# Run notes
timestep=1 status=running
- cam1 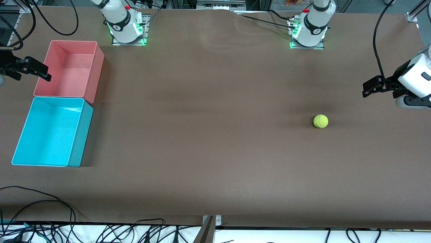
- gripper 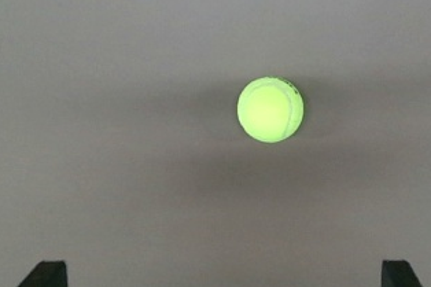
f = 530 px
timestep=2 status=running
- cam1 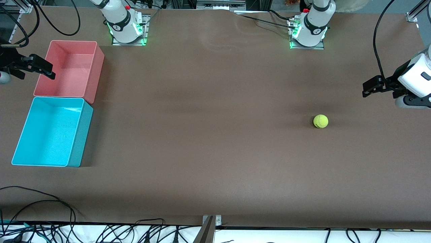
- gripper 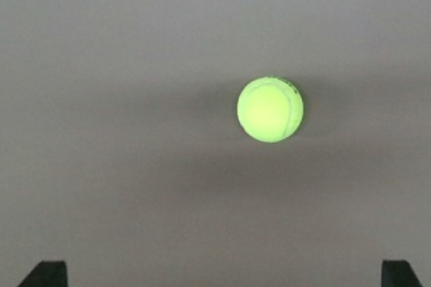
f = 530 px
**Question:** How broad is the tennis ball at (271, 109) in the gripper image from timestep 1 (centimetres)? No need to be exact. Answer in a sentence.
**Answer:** Edge to edge, the tennis ball at (271, 109) in the gripper image from timestep 1 spans 6 centimeters.

